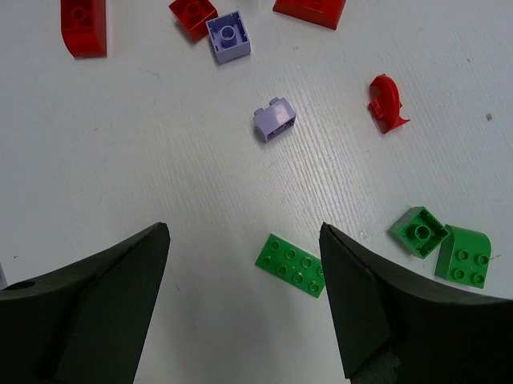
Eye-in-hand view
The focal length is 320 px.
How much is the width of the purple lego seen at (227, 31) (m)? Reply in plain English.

From the image, the width of the purple lego seen at (227, 31) is estimated at 0.032m.

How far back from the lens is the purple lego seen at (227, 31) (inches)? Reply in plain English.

The purple lego seen at (227, 31) is at a depth of 11.1in.

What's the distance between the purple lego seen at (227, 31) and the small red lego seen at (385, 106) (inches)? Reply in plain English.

From the purple lego seen at (227, 31) to the small red lego seen at (385, 106) it is 6.2in.

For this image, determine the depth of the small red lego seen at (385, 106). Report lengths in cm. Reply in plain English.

In camera coordinates, the small red lego seen at (385, 106) has a depth of 27.1cm.

